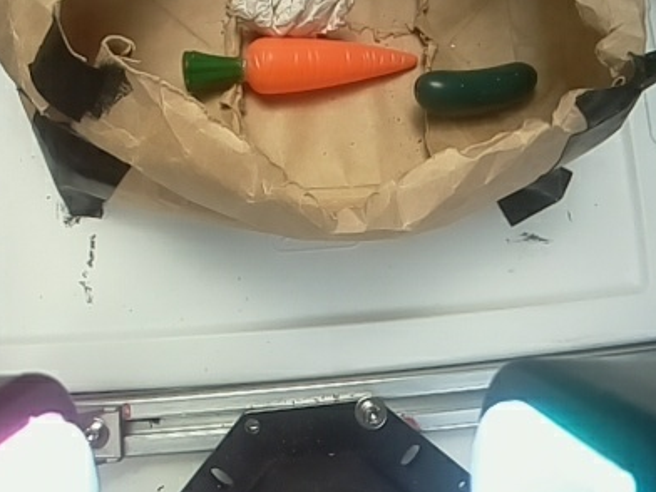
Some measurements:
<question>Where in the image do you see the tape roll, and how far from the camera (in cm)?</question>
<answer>can't see any tape roll</answer>
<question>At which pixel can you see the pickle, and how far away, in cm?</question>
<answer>[476, 89], 28 centimeters</answer>
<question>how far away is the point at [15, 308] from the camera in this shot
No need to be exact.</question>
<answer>approximately 29 centimeters</answer>
